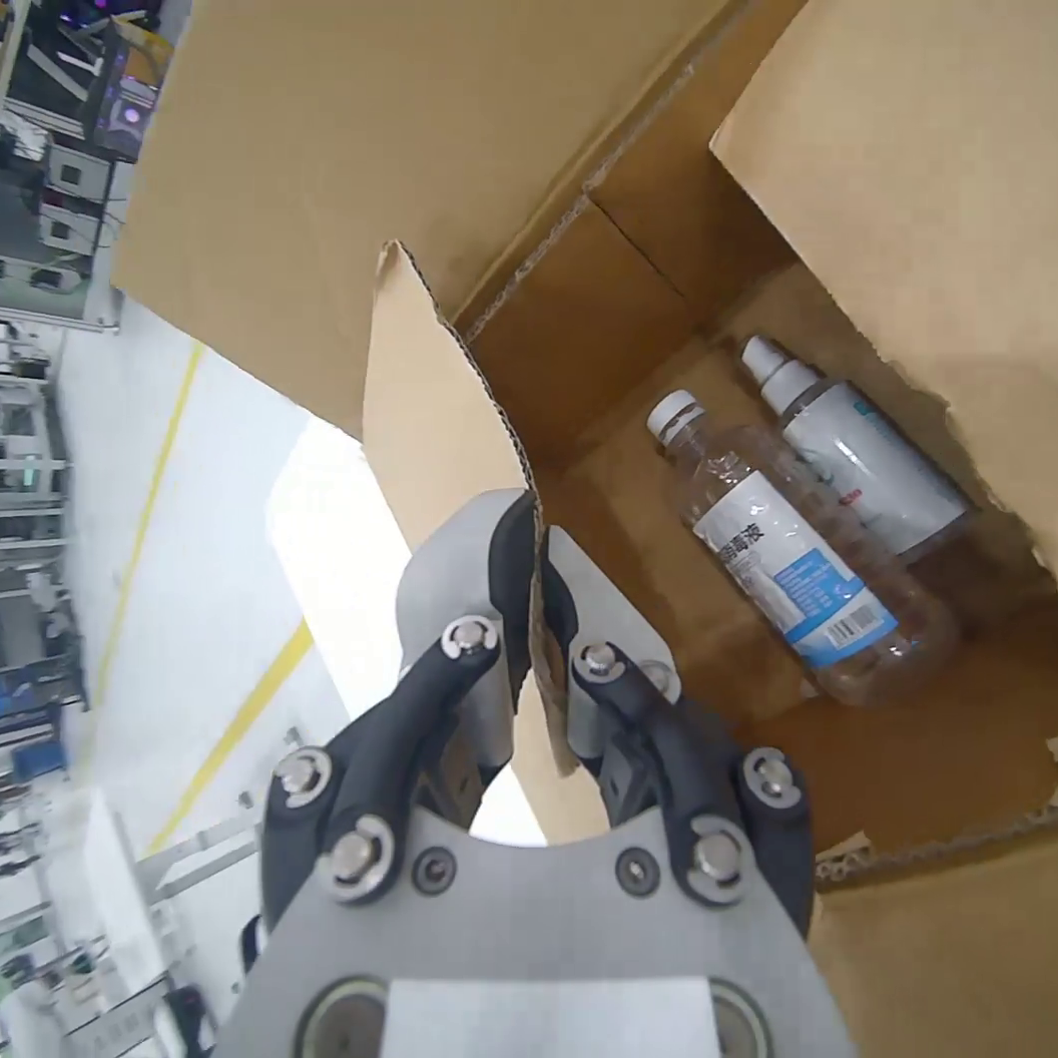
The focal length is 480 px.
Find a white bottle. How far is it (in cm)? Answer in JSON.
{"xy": [846, 439], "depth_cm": 22.8}
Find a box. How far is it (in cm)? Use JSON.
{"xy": [984, 177], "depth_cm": 11.8}
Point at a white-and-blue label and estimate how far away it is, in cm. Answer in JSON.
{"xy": [747, 530], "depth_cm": 24.0}
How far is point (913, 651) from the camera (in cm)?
20.5
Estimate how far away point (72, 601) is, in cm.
376.5
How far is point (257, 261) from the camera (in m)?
0.174
